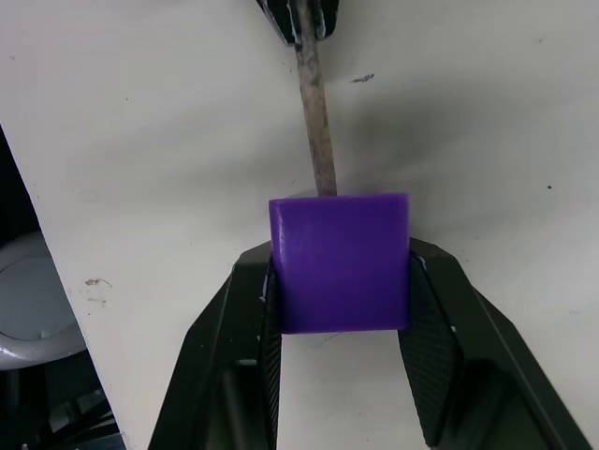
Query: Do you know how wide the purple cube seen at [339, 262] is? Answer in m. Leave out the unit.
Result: 0.028
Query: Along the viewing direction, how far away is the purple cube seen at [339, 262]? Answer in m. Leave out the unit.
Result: 0.075
